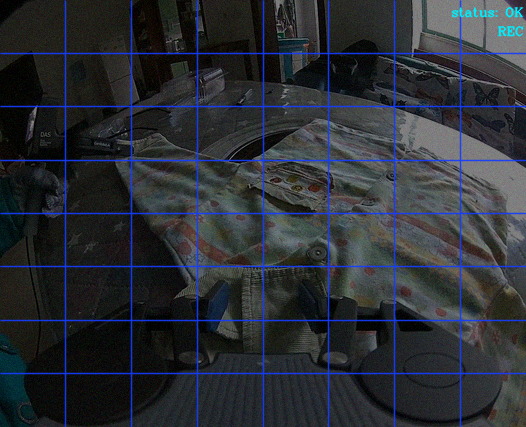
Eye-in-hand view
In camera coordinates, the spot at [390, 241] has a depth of 19 cm.
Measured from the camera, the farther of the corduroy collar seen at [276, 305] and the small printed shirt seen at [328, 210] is the small printed shirt.
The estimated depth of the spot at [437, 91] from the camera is 116 cm.
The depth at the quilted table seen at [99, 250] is 22 cm.
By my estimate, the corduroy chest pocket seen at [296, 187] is 26 cm from the camera.
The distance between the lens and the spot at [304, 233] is 21 cm.
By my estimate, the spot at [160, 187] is 28 cm from the camera.
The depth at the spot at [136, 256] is 21 cm.
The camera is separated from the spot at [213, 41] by 237 cm.
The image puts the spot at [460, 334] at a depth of 12 cm.
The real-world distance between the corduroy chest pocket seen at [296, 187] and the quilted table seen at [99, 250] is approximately 23 cm.
